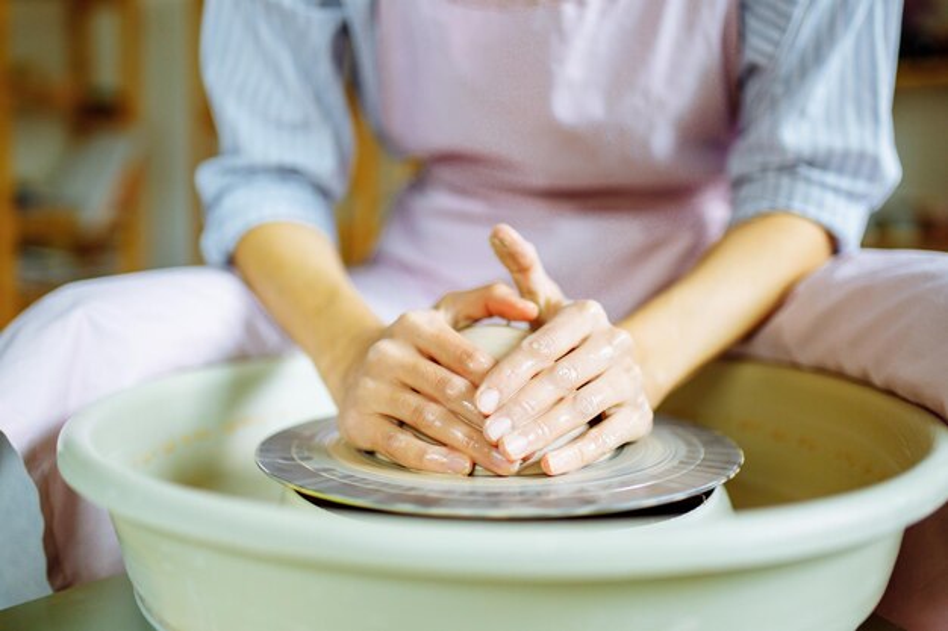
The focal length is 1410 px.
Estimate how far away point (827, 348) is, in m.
1.048
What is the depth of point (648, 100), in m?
1.163
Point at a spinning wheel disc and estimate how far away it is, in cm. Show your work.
Position in the image: (503, 498)
Endpoints: (271, 475), (739, 466)
Apparent size = √((739 − 271)² + (475 − 466)²) = 468 px
True size ≈ 29.0 cm
Depth = focal length × true size ÷ apparent size = 1410 × 29.0 ÷ 468 = 87.4 cm
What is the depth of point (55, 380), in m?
0.983
